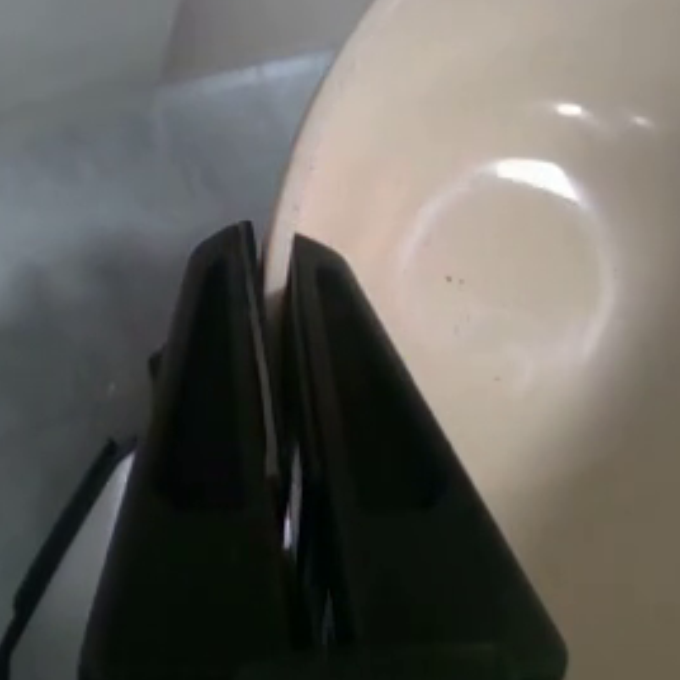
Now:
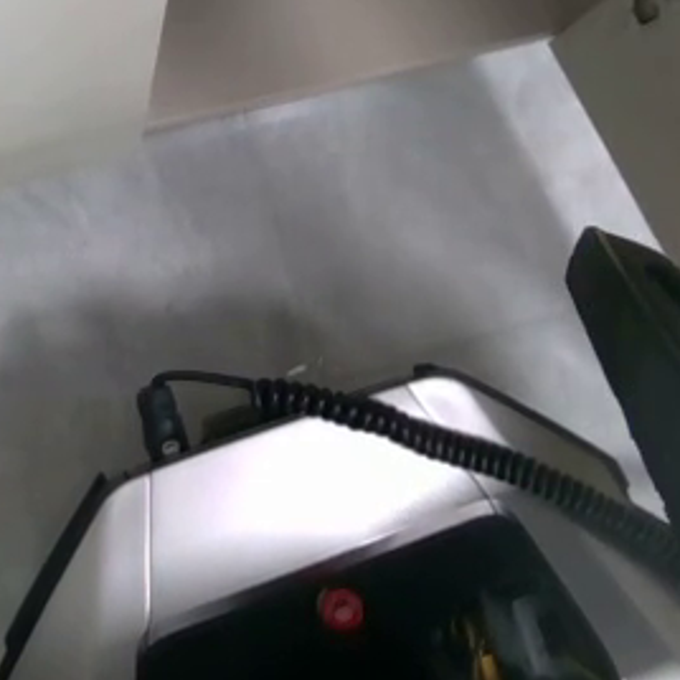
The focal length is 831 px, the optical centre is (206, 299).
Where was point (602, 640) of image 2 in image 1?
hidden
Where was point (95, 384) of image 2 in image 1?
[102, 341]
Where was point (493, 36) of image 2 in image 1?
out of view
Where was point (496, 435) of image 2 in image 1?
hidden
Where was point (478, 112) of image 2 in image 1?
hidden
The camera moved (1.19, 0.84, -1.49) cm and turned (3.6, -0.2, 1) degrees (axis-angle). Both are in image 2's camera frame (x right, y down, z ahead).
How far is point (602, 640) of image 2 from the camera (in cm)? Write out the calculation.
Same point in image 1: hidden, so can't triangulate
Depth ≈ 53.4 cm
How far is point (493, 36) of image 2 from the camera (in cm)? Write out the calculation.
Same point in image 1: out of view, so can't triangulate
Depth ≈ 71.9 cm
